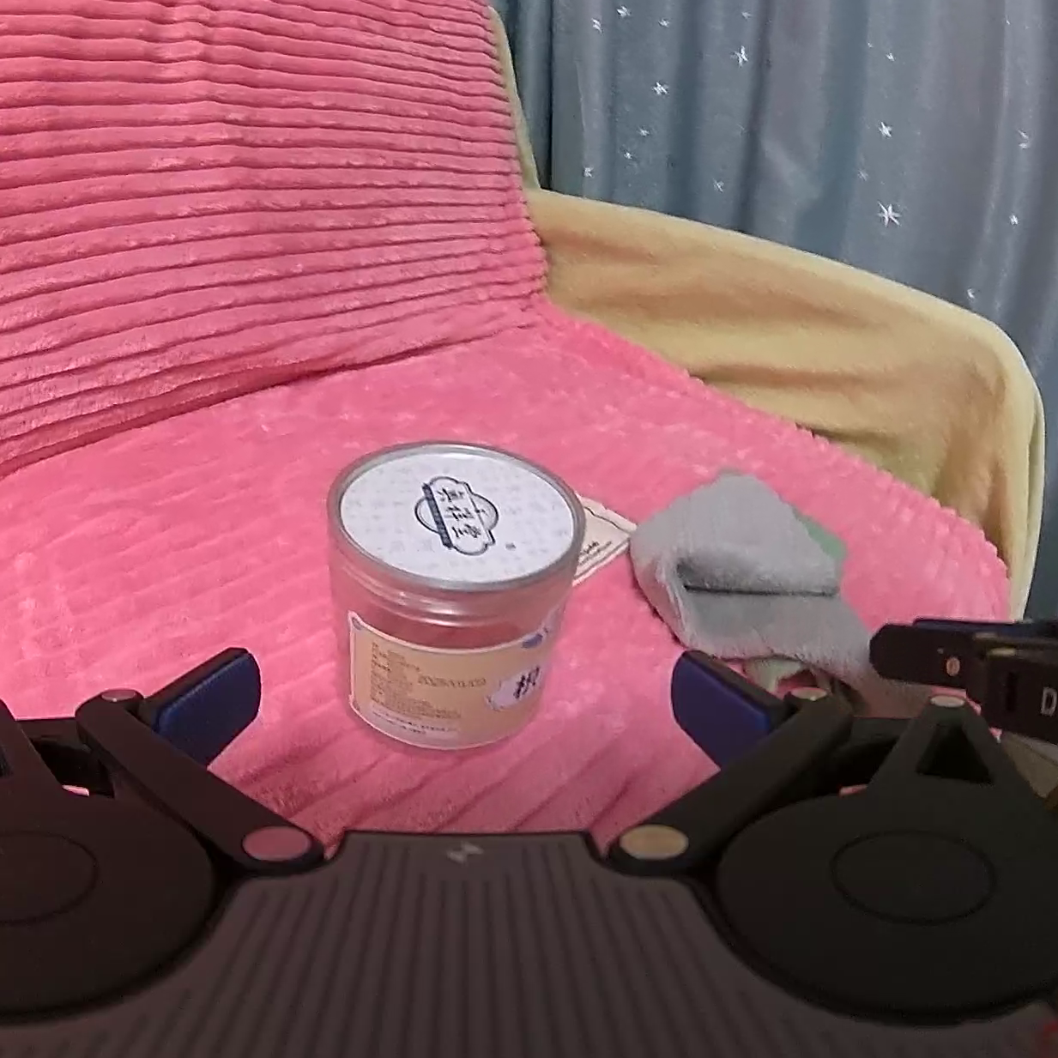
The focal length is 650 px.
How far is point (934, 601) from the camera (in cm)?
32.4
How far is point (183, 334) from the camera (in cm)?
38.6
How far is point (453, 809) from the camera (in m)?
0.204
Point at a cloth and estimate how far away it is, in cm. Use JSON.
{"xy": [740, 571], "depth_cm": 27.1}
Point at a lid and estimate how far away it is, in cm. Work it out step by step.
Location: (450, 514)
Edge pixels: (342, 493), (580, 537)
Span in pixels = sqrt((580 - 342)^2 + (537 - 493)^2) = 242 px
Real span: about 7.9 cm
Depth = focal length * real span / span in pixels = 650 * 7.9 / 242 = 21.2 cm
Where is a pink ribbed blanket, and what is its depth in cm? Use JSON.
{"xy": [207, 200], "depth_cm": 37.5}
